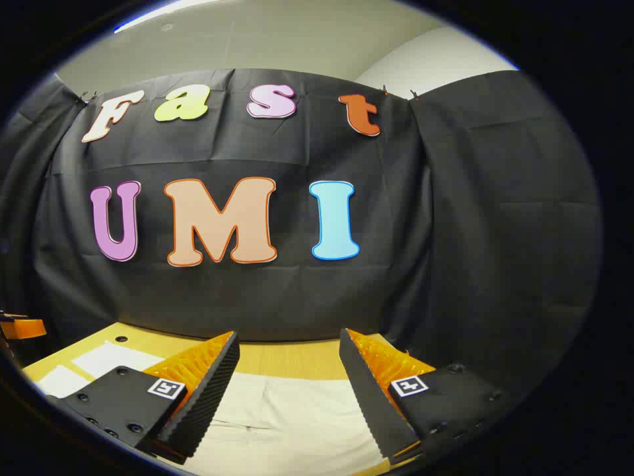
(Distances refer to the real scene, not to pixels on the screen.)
> What's the spatial distance between the point at x=391, y=207 and the point at x=338, y=86?
Around 26.8 inches.
> depth from camera for the point at x=338, y=86
Around 29.2 inches.
> What distance separates the point at x=294, y=275 from the point at x=253, y=289?
Around 5.4 inches.
> Q: distance between the point at x=463, y=257 and the point at x=337, y=334?
Around 22.8 inches.
> I'm trying to figure out how much farther back the point at x=411, y=219 is than the point at x=253, y=289. Any idea?
Around 7.6 inches.
> Which one is closer to the lens, the point at x=294, y=275 or the point at x=391, y=207, in this image?
The point at x=294, y=275.
> Need depth of the point at x=337, y=334 from the camera.
Around 26.8 inches.
